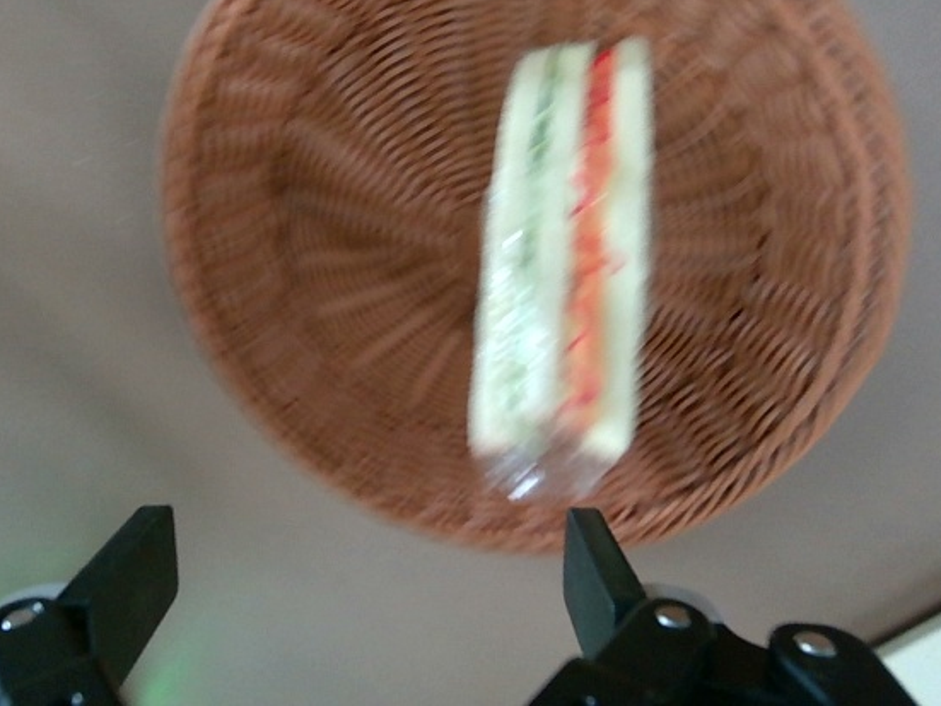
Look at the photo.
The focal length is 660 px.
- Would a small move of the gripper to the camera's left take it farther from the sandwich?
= yes
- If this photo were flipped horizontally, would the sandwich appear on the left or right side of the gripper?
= left
